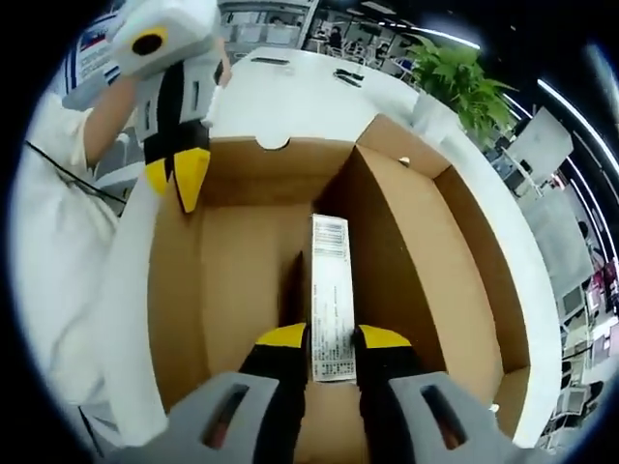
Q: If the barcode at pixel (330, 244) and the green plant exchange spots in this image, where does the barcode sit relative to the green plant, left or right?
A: right
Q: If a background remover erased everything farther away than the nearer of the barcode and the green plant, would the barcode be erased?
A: no
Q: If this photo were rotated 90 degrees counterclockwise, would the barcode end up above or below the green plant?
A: below
